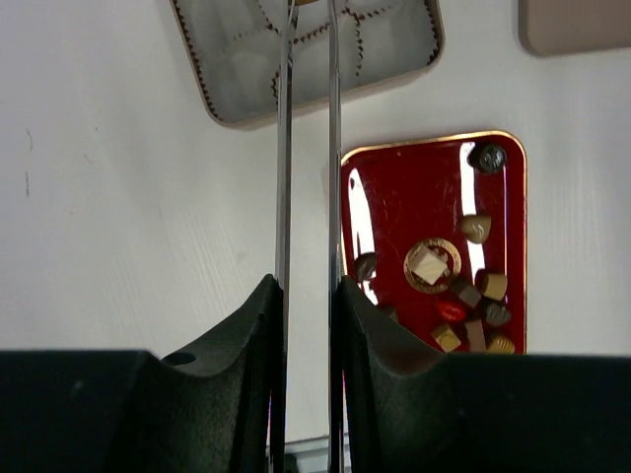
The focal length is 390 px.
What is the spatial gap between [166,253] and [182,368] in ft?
1.09

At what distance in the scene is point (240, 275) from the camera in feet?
1.24

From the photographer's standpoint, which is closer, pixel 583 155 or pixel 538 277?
pixel 583 155

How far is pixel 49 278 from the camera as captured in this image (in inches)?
15.06

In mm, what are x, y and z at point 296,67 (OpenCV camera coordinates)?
(-16, -137, 309)

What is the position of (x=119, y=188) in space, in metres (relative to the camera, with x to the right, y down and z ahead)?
(-0.184, -0.047, 0.361)

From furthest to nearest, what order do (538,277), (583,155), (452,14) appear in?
1. (538,277)
2. (583,155)
3. (452,14)

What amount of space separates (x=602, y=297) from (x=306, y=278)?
295mm

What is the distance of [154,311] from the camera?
1.275 feet

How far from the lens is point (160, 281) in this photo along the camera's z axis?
1.251ft

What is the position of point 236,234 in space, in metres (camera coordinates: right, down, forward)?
(-0.076, -0.004, 0.369)

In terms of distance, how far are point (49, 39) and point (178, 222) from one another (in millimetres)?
190

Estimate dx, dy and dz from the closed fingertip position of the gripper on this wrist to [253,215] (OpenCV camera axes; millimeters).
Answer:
(-56, -40, 216)

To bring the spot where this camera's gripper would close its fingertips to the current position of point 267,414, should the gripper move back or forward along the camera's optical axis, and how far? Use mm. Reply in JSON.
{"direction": "back", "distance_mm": 47}

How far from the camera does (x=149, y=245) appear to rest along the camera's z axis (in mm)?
373

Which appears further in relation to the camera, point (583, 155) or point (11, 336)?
point (11, 336)

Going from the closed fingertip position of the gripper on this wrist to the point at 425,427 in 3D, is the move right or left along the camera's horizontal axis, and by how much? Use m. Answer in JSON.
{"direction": "right", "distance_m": 0.017}

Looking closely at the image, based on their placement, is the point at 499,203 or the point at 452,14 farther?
the point at 499,203

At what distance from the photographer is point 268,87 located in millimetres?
313

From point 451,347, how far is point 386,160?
0.627ft

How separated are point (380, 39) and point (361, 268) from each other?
19.4 cm

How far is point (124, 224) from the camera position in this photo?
0.37 m

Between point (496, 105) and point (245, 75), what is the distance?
220mm

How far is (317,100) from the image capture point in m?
0.32

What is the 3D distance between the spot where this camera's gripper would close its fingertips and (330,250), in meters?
0.22

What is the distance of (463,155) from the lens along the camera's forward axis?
348 mm

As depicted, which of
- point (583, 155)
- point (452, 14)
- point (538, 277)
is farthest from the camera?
point (538, 277)
